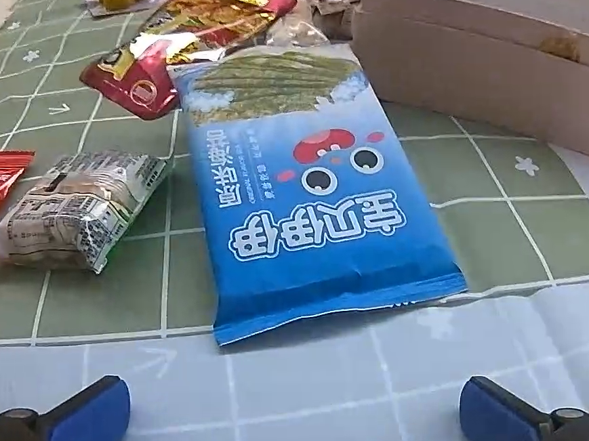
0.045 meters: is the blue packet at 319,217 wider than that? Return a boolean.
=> True
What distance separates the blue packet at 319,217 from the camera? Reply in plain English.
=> I'd say 0.184 meters.
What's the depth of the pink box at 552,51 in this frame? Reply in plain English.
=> Somewhere near 0.214 meters.
